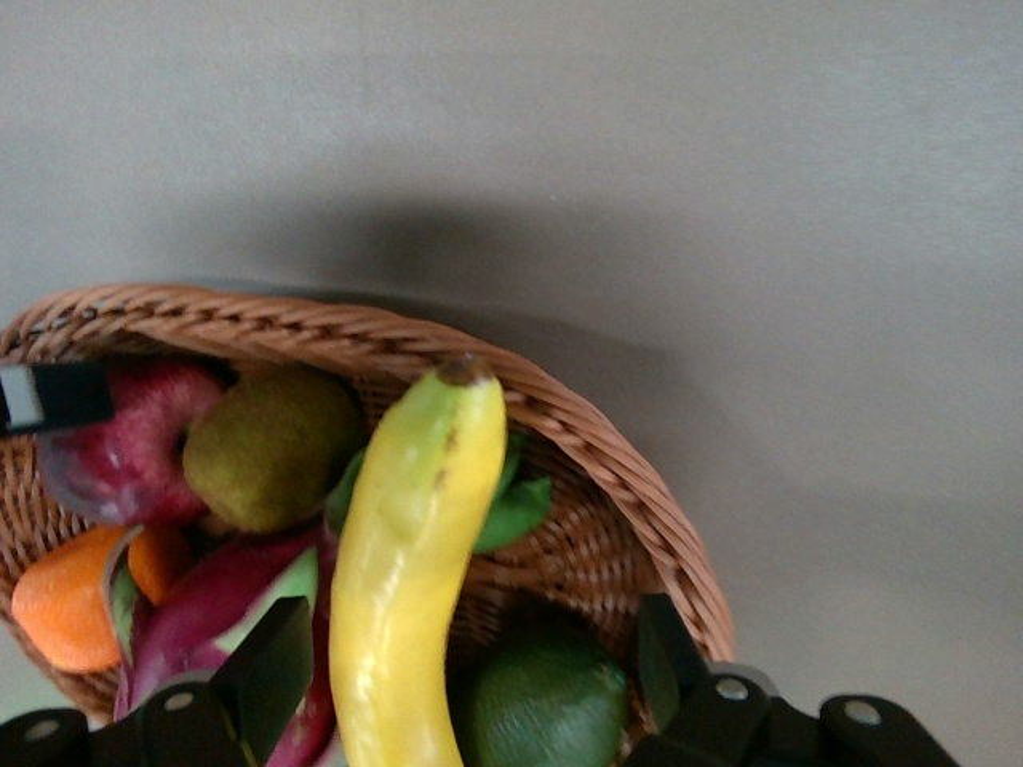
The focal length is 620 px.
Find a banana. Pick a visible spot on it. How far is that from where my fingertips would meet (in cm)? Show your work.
Where the fingertips would meet: at (474, 611), depth ≈ 16.4 cm
Banana: at (413, 568), depth ≈ 18.0 cm
Ahead = object depth - fingertip depth = 18.0 - 16.4 = 1.6 cm
Right of the fingertips ≈ -1.9 cm
Down from the fingertips ≈ -0.7 cm
Straight-line distance = √(ahead² + right² + down²) = √(1.6² + (-1.9)² + (-0.7)²) = 2.6 cm
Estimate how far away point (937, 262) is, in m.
0.204
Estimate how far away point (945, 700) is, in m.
0.245
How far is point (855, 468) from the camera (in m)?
0.230
